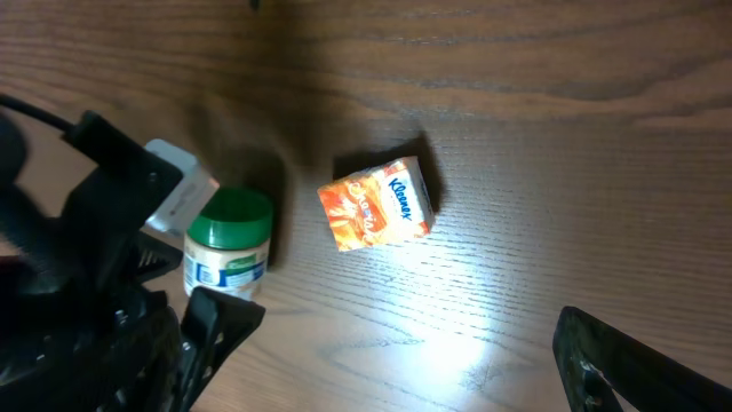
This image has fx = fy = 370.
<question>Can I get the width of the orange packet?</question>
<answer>50 mm.</answer>
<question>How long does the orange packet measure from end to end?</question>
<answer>75 mm.</answer>
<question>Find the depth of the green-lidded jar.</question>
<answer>280 mm.</answer>
